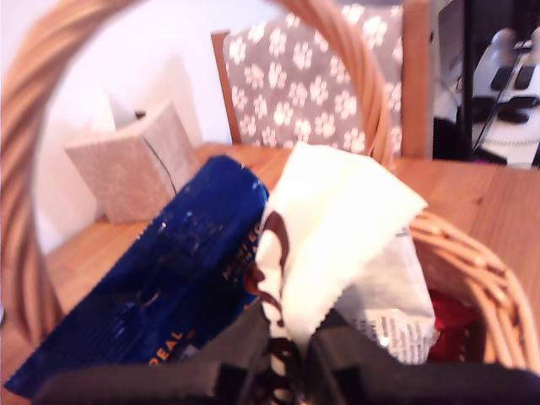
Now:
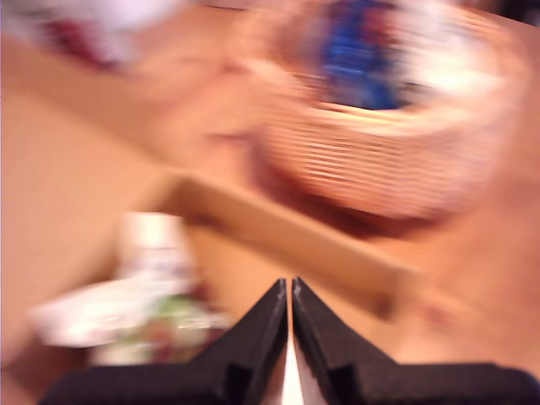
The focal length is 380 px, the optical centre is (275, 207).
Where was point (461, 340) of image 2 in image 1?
out of view
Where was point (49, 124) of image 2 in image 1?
out of view
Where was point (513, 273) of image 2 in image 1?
out of view
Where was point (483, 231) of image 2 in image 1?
out of view
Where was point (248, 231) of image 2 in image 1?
out of view
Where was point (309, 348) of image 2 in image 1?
on the gripper
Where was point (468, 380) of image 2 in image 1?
on the gripper
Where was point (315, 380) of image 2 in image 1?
on the gripper
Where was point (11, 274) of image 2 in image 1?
out of view
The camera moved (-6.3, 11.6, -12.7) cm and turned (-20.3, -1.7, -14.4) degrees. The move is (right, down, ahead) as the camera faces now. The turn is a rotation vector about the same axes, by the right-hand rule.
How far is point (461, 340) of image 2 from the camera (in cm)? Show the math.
Same point in image 1: out of view, so can't triangulate
Estimated depth ~ 27.0 cm
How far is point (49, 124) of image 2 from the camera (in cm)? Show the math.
Same point in image 1: out of view, so can't triangulate
Estimated depth ~ 33.2 cm
